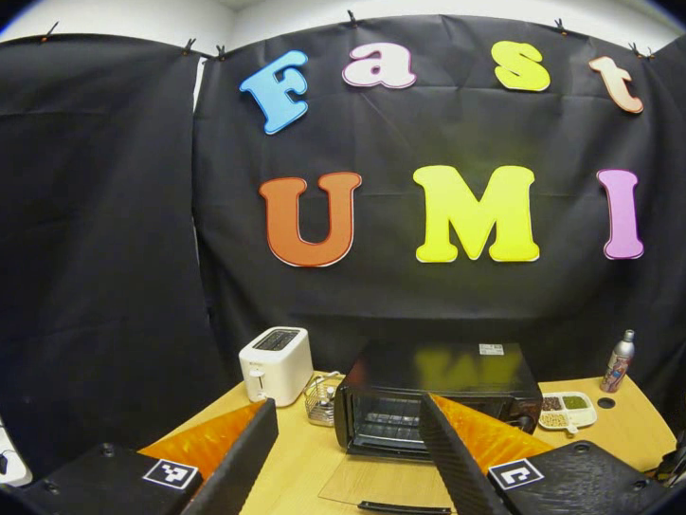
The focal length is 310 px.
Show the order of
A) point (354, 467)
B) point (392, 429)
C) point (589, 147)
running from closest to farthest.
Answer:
point (354, 467) → point (392, 429) → point (589, 147)

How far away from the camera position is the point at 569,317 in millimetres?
627

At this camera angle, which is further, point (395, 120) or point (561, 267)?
point (395, 120)

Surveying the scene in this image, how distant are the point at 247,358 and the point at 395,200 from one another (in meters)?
0.563

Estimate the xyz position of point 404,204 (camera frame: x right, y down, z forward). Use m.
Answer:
(0.158, -0.158, 0.768)

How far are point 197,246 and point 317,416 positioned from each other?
675 mm

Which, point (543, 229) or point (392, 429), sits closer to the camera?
point (392, 429)

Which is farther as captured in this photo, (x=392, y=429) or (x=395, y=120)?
(x=395, y=120)

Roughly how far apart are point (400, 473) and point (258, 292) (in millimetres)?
664

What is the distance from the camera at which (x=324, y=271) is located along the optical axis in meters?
0.822

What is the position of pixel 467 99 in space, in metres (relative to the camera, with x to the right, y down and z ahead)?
(0.336, -0.503, 0.680)

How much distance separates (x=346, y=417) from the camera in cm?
42.2

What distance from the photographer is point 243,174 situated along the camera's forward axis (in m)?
0.868

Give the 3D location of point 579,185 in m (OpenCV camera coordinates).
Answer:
(0.638, -0.236, 0.618)

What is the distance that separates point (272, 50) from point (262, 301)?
98.5 centimetres

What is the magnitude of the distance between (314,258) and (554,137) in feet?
2.582

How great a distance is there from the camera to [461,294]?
0.718m

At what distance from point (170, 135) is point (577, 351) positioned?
141.5cm

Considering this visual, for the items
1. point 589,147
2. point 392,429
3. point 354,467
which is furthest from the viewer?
point 589,147

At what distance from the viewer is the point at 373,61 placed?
0.735 metres

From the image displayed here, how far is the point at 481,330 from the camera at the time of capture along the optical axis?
0.697 metres

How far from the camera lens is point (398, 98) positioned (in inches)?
28.99

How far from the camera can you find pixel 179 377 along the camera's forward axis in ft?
2.492
